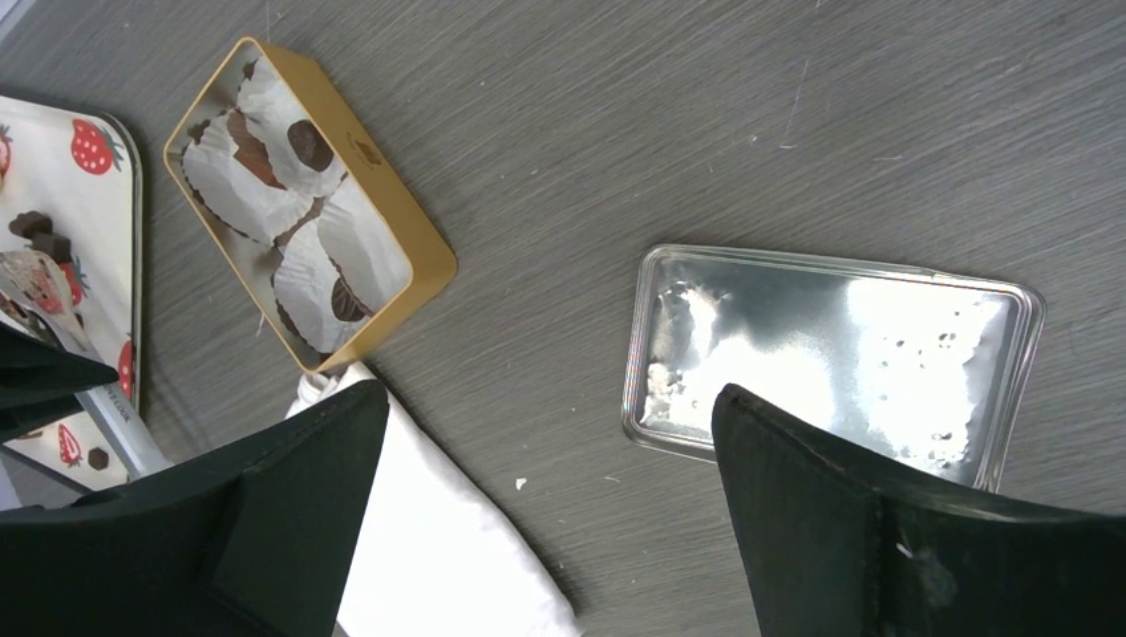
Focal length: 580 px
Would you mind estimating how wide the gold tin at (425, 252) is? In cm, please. approximately 13.0 centimeters
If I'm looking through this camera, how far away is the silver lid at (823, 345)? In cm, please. approximately 31.0 centimeters
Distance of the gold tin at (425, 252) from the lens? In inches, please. approximately 13.8 inches
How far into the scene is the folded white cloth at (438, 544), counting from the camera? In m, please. approximately 0.396 meters
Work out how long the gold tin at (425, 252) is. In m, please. approximately 0.204 meters
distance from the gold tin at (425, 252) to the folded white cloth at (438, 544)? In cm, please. approximately 20.1 centimeters
